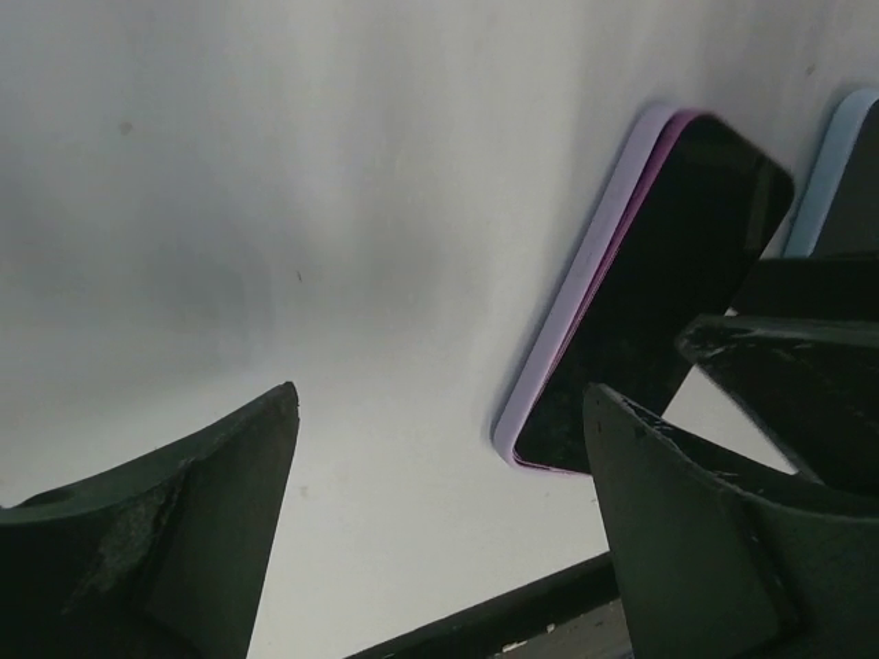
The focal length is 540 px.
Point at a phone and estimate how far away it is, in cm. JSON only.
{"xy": [646, 133], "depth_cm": 19.3}
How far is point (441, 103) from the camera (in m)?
0.16
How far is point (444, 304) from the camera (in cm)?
18.5
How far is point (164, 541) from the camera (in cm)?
8.0
